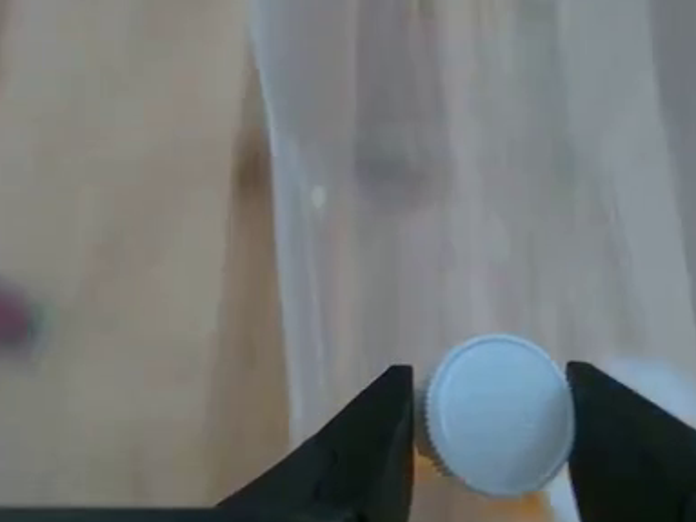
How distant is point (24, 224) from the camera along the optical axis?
8.57 inches

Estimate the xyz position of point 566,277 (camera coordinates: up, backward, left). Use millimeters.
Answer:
(-6, -220, -84)

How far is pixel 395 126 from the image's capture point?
240 mm

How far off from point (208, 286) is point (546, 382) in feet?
0.48

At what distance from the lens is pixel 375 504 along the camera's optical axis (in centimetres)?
7.7

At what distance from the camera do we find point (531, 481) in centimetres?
8.5

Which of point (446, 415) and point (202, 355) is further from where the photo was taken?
point (202, 355)

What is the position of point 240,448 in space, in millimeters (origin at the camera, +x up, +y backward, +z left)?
(-60, -193, 34)

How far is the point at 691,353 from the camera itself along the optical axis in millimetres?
211

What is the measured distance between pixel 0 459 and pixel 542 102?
23.6 cm

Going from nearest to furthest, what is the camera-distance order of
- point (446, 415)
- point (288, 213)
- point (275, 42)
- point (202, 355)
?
point (446, 415)
point (202, 355)
point (288, 213)
point (275, 42)

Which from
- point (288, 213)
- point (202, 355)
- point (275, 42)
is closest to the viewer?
point (202, 355)

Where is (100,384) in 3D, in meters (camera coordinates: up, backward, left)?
(-0.040, -0.199, 0.079)

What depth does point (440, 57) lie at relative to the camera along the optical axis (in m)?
0.25

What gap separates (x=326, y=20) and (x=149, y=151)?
93mm

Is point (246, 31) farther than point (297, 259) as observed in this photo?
Yes

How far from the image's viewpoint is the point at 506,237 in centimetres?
22.5

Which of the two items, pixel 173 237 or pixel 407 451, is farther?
pixel 173 237

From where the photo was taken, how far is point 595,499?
80 millimetres

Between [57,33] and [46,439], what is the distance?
6.13 inches

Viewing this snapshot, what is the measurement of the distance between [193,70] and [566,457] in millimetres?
212

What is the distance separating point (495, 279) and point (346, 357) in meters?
0.06

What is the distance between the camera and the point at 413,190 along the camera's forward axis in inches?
9.07
